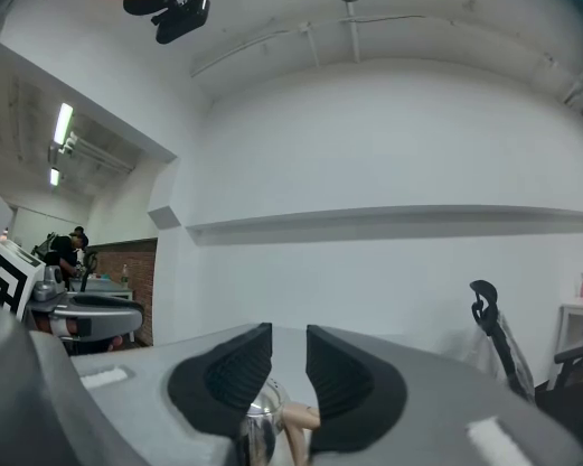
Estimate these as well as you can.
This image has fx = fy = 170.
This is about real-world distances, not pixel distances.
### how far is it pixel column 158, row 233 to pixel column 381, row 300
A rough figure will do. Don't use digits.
One thousand eight hundred forty-nine millimetres.

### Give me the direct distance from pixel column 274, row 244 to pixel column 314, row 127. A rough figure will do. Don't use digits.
Seven hundred eighty-four millimetres.

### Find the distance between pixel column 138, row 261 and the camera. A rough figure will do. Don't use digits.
One thousand five hundred fifty-nine millimetres.

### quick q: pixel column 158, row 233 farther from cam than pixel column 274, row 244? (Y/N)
Y.

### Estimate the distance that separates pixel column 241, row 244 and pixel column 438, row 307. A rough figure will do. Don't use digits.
One thousand two hundred seventeen millimetres.

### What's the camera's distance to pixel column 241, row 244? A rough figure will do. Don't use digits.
One thousand one hundred eighteen millimetres.

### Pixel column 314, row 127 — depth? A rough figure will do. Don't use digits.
Nine hundred seventy-six millimetres.

